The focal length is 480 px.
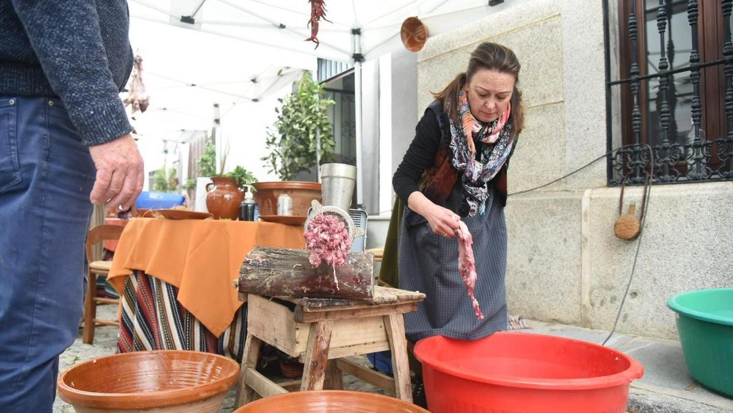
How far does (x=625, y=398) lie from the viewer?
4.91ft

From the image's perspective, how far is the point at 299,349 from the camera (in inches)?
67.3

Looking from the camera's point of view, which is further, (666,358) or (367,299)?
(666,358)

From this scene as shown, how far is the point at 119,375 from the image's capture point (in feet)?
6.39

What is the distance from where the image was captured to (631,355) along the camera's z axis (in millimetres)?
2729

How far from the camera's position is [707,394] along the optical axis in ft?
7.14

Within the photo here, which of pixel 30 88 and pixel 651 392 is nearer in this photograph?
pixel 30 88

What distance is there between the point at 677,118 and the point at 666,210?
2.74 feet

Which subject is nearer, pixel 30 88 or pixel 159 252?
pixel 30 88

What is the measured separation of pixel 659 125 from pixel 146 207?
6345 millimetres

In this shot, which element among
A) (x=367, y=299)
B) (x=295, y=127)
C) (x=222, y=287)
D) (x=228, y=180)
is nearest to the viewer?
(x=367, y=299)

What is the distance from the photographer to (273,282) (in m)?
1.73

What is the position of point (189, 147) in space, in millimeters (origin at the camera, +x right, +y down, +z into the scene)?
(-5059, -1689, 13812)

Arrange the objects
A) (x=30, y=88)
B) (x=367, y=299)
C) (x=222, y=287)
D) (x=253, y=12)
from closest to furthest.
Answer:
1. (x=30, y=88)
2. (x=367, y=299)
3. (x=222, y=287)
4. (x=253, y=12)

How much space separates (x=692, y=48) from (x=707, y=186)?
0.92 m

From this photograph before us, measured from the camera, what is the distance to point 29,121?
3.43ft

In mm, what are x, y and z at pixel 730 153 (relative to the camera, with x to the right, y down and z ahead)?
(2162, -315, 2875)

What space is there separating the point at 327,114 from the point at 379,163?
5.35 ft

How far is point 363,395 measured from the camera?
1.48 m

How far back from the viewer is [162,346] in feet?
9.24

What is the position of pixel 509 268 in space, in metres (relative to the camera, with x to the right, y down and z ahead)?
(1.15, 0.50, 3.89)

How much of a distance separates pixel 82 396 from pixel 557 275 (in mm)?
3091

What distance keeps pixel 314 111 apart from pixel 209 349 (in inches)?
163
